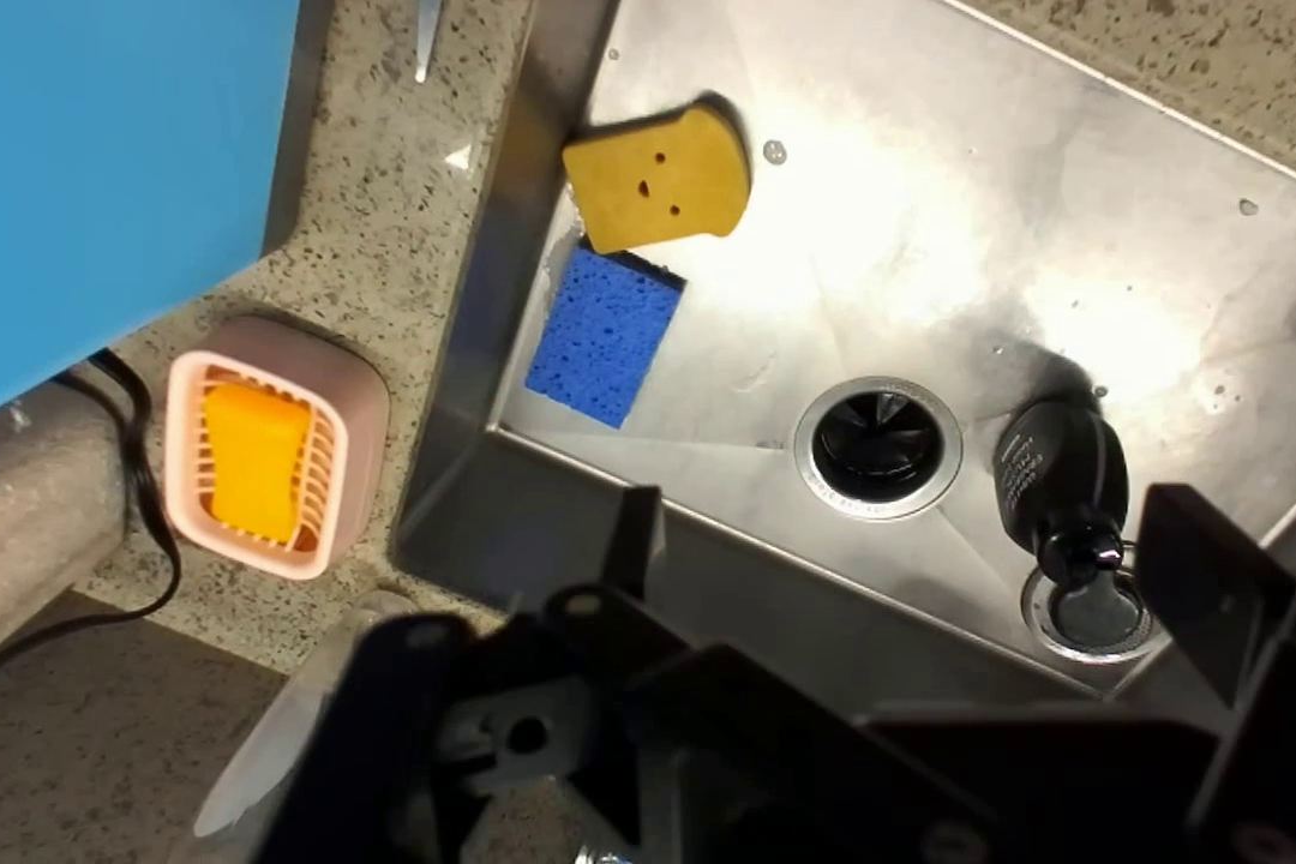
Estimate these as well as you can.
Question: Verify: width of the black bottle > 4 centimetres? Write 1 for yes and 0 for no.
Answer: 1

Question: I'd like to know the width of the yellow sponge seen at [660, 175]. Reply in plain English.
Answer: The yellow sponge seen at [660, 175] is approximately 6.8 centimetres in width.

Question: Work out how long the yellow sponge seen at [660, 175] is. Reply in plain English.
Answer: The physical length of the yellow sponge seen at [660, 175] comes to roughly 10.7 centimetres.

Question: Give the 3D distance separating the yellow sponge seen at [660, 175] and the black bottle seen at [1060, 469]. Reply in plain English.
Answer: The 3D distance between the yellow sponge seen at [660, 175] and the black bottle seen at [1060, 469] comes to 29.0 centimetres.

